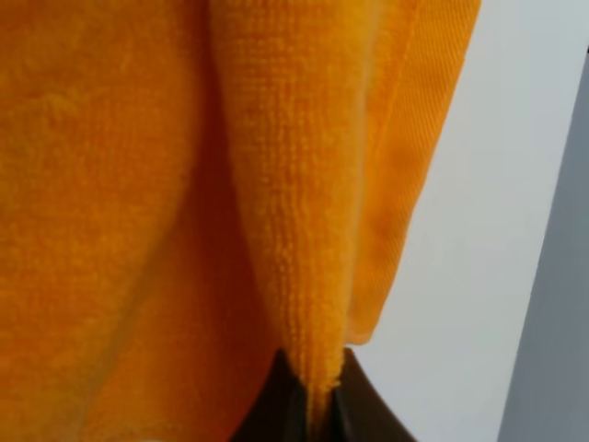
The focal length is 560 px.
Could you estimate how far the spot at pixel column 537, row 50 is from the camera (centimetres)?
About 25.3 centimeters
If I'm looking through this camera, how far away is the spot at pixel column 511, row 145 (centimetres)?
About 26.8 centimeters
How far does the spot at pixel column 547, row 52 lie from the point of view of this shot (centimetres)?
About 25.8 centimeters
